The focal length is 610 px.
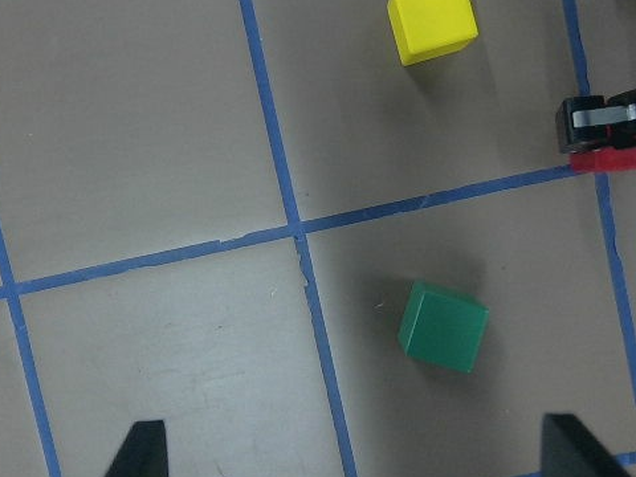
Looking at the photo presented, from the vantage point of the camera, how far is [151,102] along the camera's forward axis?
0.482m

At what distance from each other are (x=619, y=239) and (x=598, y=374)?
4.30 inches

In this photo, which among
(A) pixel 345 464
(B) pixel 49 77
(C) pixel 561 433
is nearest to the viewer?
(C) pixel 561 433

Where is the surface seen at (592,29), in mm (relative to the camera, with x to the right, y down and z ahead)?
(213, -162, 474)

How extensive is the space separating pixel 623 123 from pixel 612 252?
16.2cm

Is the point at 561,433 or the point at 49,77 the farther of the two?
the point at 49,77

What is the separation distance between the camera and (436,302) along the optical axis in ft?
1.474

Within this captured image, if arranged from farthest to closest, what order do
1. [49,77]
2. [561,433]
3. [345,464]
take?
[345,464], [49,77], [561,433]

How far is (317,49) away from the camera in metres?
0.477

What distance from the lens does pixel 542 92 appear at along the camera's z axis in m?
0.480

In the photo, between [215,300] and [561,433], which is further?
[215,300]

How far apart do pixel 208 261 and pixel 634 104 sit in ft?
1.046

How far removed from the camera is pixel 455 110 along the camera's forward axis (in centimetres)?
48.2

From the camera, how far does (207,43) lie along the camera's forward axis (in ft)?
1.566

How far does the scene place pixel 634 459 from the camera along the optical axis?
50.8 centimetres

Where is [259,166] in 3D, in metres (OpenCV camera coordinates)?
(-0.047, -0.058, 0.487)

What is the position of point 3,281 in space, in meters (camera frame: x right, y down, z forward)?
(-0.258, 0.035, 0.498)

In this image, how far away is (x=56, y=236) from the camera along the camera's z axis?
49.4 centimetres

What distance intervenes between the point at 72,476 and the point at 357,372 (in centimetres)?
25.3

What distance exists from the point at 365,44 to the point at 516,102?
12.7 centimetres

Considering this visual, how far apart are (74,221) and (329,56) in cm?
24.4

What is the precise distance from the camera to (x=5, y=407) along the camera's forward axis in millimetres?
509
